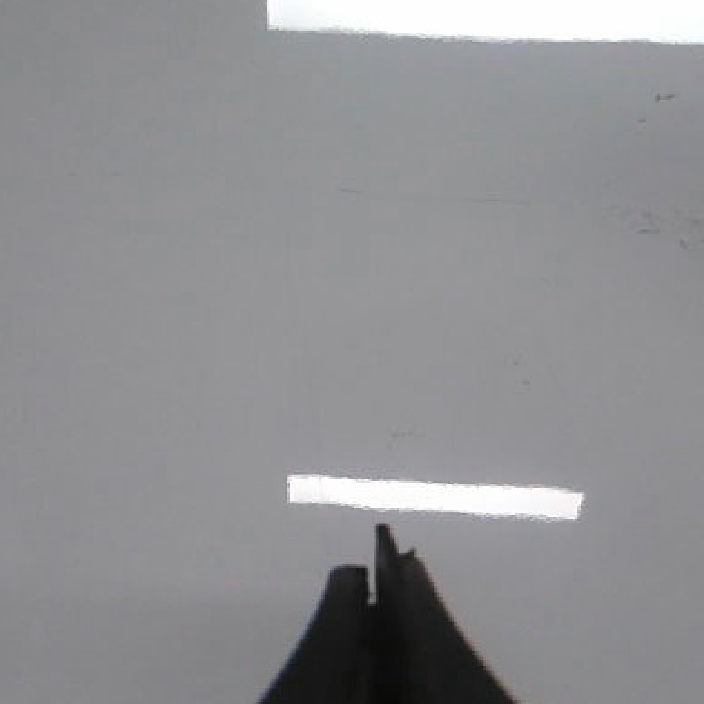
What's the distance from the claw tips to the whiteboard at <64, 247>? Tell me briefly.

Close to 0.284 m.

